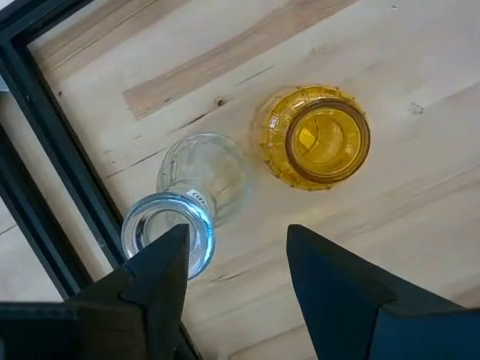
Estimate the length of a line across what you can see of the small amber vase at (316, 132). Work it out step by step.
Real size ≈ 4.7 cm
Opposite edges: (268, 166), (357, 104)
Apparent size = √((357 − 268)² + (166 − 104)²) = 108 px
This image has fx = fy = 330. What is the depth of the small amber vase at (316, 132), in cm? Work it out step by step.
Depth = focal length × real size ÷ apparent size = 330 × 4.7 ÷ 108 = 14.4 cm
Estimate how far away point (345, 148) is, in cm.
14.2
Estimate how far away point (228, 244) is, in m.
0.27
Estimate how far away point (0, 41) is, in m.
0.24
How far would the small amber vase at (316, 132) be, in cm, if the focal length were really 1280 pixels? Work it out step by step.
Depth = focal length × real size ÷ apparent size = 1280 × 4.7 ÷ 108 = 55.7 cm
